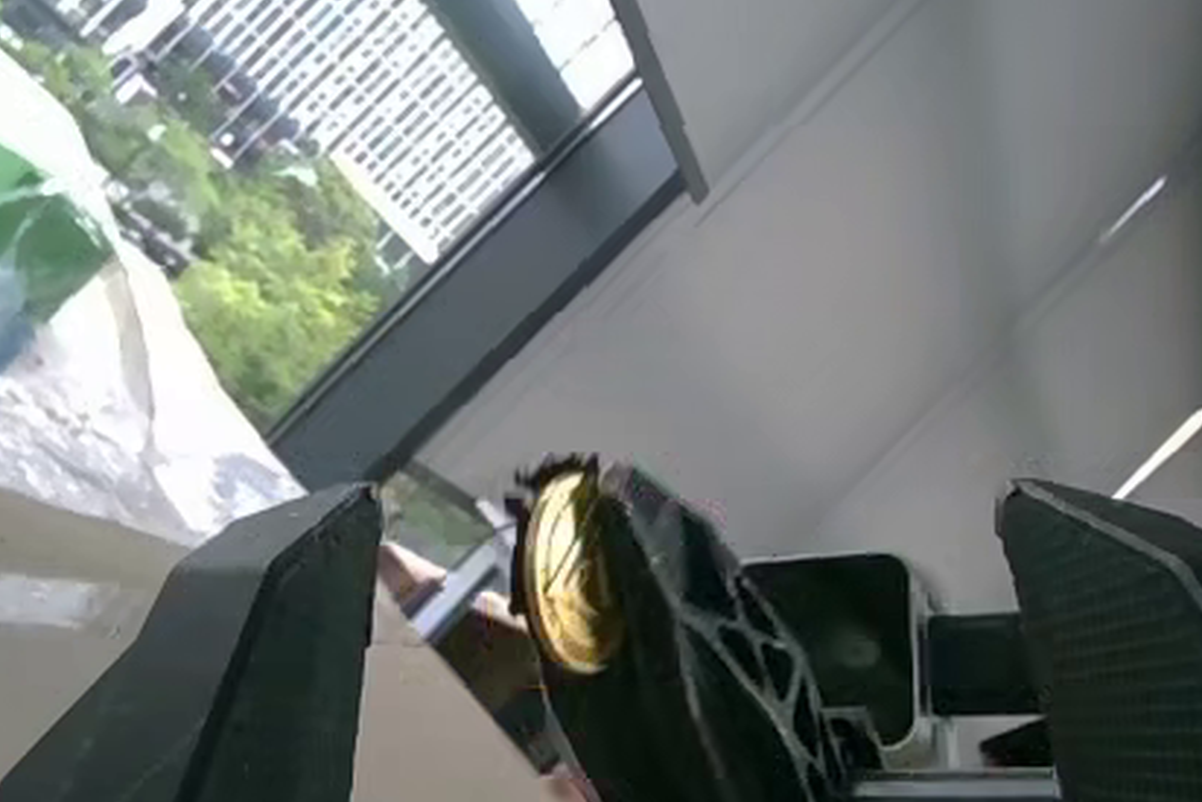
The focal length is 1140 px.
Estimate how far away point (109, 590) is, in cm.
46.7
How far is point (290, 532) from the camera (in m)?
0.088
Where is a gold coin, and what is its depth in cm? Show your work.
Location: (576, 625)
Edge pixels: (550, 482), (585, 671)
Apparent span = √((585 − 550)² + (671 − 482)²) = 192 px
Actual span ≈ 2.3 cm
Distance from the camera = focal length × actual span / apparent span = 1140 × 2.3 / 192 = 13.7 cm
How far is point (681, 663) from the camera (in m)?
0.131
